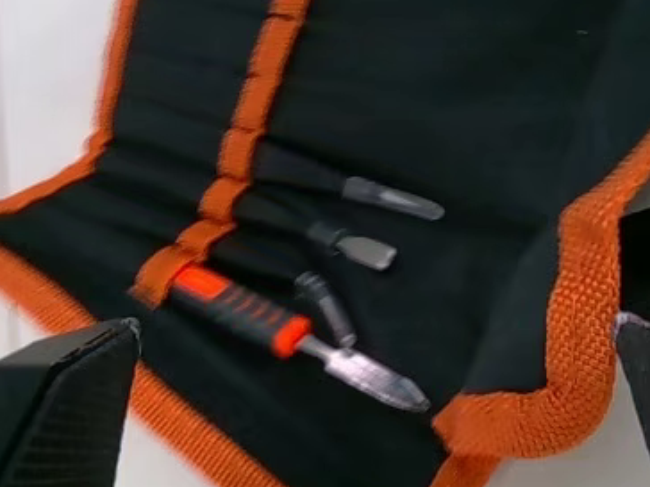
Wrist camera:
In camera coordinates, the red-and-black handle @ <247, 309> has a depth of 0.182 m.
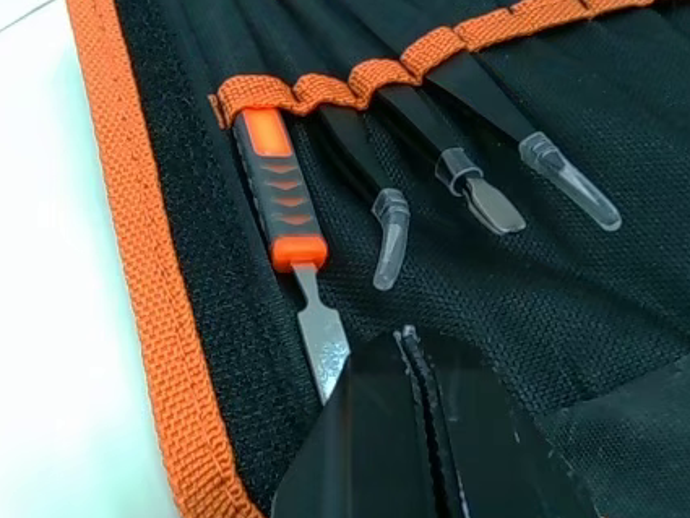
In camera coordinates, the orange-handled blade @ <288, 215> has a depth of 0.119 m.
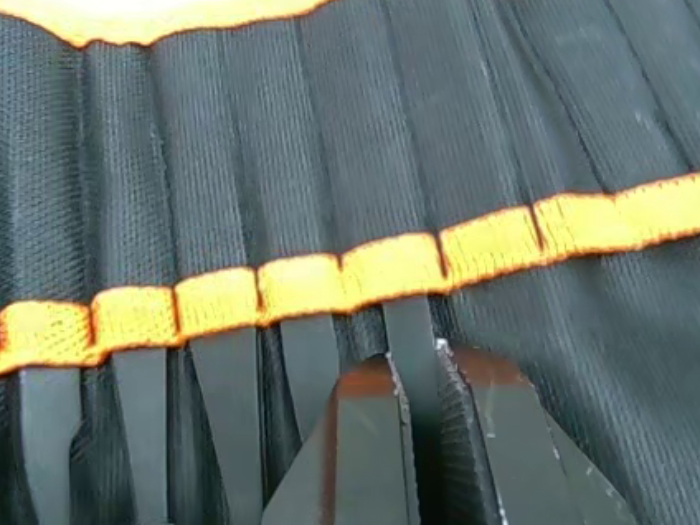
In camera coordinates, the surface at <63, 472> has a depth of 0.096 m.
